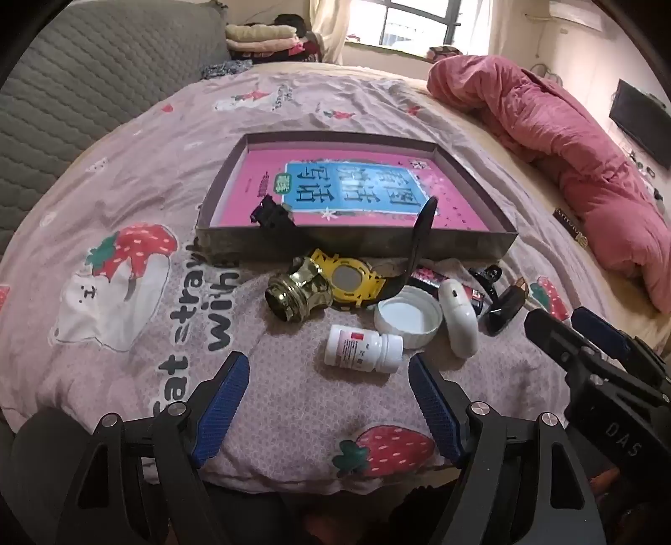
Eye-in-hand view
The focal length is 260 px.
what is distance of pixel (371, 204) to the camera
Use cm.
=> 26.3 cm
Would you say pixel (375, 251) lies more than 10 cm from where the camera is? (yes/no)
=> Yes
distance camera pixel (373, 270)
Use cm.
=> 21.9 cm
